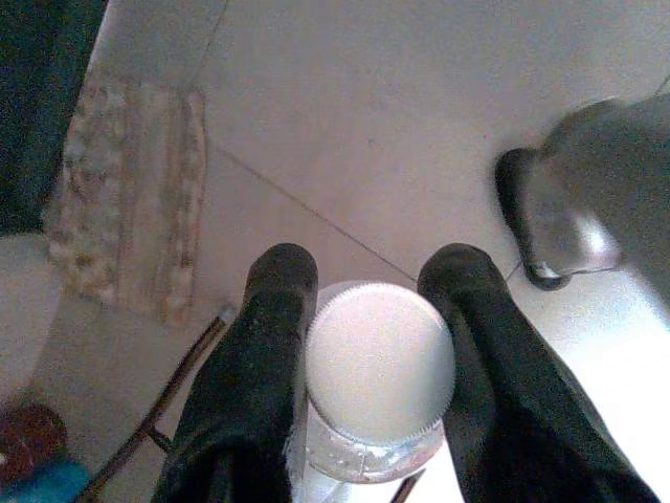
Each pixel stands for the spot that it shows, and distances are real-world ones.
How distant is the point at (433, 16) from the point at (520, 104)? Round it. Use a full sentence.
The actual distance between the point at (520, 104) and the point at (433, 16) is close to 7 inches.

how far away is the point at (71, 459) from the camera in this shot
Round it. Tell me briefly.
The camera depth at the point at (71, 459) is 37 inches.

depth check: the point at (520, 104) vs the point at (79, 344), which is farther
Use a full sentence.
Between the point at (79, 344) and the point at (520, 104), the one that lies farther from the camera is the point at (79, 344).

Estimate depth: the point at (455, 20). Round it. Use a full sentence.
The image puts the point at (455, 20) at a depth of 23 inches.

Which of the two, the point at (433, 16) or the point at (74, 212), is further from the camera? Use a full sentence.
Looking at the point at (433, 16) and the point at (74, 212), the one further back is the point at (74, 212).

